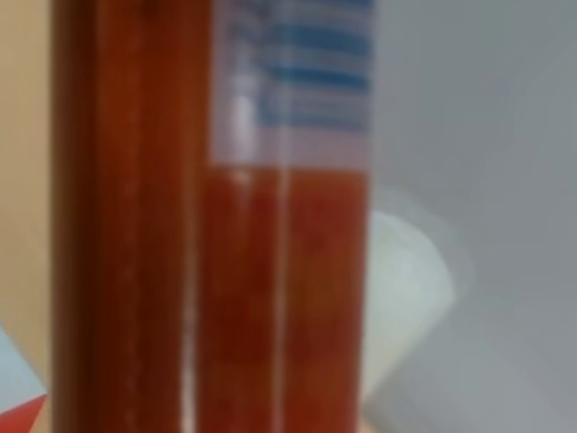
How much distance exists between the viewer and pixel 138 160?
0.089 meters

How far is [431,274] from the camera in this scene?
384 millimetres

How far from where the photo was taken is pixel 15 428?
396mm

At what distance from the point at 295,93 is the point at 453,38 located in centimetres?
40.3

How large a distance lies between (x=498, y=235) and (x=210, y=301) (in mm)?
410

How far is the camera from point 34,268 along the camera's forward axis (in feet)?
1.666

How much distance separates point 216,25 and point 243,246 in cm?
1.7

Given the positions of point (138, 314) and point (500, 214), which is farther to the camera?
point (500, 214)

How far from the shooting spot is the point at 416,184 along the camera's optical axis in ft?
1.687

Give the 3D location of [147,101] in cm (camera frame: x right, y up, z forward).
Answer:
(-1.1, 0.9, 8.8)

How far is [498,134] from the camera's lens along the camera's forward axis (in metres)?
0.477

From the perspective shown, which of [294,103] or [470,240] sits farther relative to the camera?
[470,240]

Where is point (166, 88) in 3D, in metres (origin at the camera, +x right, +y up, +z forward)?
(-0.009, 0.010, 0.088)

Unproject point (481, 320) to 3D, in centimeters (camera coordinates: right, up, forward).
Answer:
(8.5, -4.6, 50.5)

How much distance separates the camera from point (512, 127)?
47.1 cm

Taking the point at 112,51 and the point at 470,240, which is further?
the point at 470,240

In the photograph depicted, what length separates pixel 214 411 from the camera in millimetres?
89

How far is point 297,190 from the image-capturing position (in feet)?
0.297

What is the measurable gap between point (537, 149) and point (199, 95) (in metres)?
0.392

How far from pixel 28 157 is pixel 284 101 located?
0.481 m
